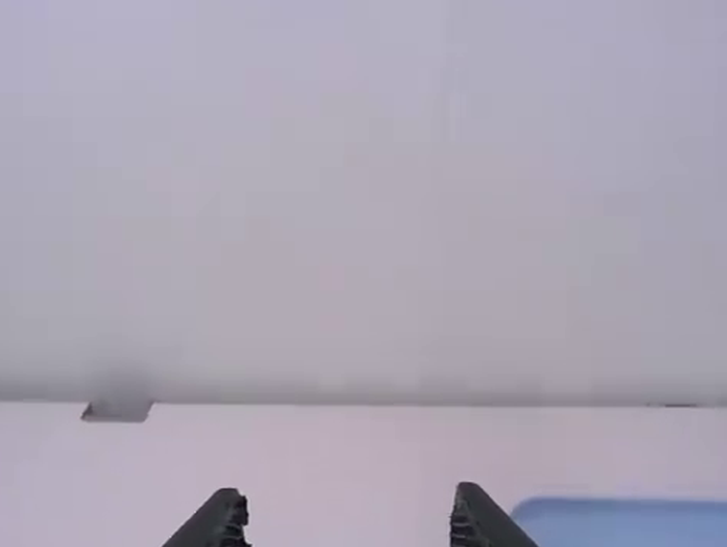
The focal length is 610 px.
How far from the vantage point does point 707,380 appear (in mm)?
622

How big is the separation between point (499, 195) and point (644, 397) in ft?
0.898

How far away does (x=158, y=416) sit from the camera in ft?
1.909

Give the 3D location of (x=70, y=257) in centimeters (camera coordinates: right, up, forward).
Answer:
(-28.2, 1.5, 57.3)

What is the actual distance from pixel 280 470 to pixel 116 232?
0.268 metres

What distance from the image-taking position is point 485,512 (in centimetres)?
8.0

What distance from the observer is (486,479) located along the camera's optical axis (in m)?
0.509

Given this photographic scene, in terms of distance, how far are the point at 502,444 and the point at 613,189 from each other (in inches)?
9.86

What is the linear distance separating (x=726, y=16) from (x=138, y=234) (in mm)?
534

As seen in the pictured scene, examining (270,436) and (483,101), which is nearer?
(483,101)

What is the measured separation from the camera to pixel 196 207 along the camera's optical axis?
555 mm

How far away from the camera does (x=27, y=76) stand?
0.513m

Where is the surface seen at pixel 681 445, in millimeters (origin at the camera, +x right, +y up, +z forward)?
(289, -157, 550)

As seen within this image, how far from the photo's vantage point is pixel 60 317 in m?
0.597

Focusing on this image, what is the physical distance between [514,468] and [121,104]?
18.27 inches

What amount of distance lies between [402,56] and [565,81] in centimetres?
13.8

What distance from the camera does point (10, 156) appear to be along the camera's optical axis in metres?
0.537

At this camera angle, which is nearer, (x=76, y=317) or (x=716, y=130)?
(x=716, y=130)

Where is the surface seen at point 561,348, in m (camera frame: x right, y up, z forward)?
(0.197, -0.075, 0.608)

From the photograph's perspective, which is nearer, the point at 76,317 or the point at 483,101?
the point at 483,101

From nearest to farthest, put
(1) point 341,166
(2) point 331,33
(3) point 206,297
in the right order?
(2) point 331,33 → (1) point 341,166 → (3) point 206,297

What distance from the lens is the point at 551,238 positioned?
565 millimetres

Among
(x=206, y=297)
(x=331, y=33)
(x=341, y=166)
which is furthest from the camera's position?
(x=206, y=297)
